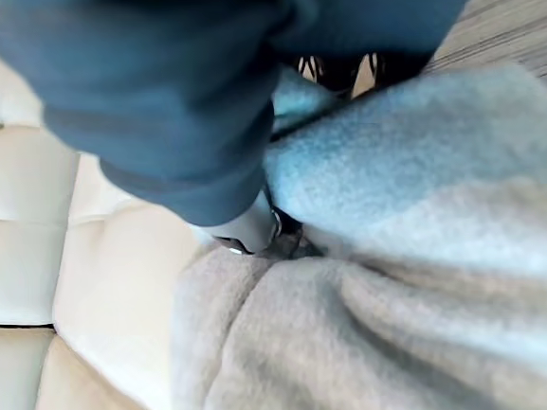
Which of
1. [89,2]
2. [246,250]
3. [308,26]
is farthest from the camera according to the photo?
[246,250]

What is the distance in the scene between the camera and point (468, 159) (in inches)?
3.16

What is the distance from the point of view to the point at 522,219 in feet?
0.242

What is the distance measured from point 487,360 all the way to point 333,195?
0.177 feet

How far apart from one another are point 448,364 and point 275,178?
0.063 meters

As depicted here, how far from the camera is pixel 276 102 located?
0.073 metres

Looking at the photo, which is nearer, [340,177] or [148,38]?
[148,38]

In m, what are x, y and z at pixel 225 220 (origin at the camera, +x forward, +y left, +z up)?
(0.072, 0.012, -0.004)

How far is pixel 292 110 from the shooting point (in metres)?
0.076

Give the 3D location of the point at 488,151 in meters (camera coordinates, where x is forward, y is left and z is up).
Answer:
(0.079, -0.057, 0.014)

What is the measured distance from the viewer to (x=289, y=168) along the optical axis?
7.6cm

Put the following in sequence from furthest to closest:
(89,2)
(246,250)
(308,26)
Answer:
(246,250) → (308,26) → (89,2)

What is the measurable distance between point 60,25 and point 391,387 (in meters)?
0.094

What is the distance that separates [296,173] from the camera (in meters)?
0.076

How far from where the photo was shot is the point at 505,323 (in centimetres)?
7.1

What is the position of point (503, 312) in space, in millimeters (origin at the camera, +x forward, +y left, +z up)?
(72, -56, -26)

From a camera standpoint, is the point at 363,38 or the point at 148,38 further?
the point at 363,38

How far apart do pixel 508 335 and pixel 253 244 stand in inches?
2.67

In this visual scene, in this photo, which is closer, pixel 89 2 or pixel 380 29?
pixel 89 2

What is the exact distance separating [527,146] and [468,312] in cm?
4.5

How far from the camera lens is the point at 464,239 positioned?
7.8 centimetres

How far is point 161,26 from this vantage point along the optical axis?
0.044m

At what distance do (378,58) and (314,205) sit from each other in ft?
0.138
